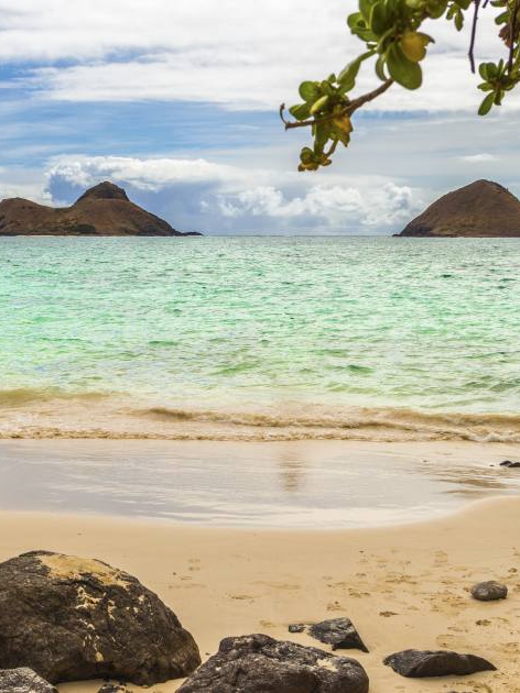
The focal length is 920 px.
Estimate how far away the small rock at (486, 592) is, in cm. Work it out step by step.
Endpoints: (470, 593), (507, 589)
Real span ~ 26.3 cm
Span in pixels = sqrt((507 - 470)**2 + (593 - 589)**2) = 37 px
Depth = focal length * real span / span in pixels = 920 * 26.3 / 37 = 653.9 cm
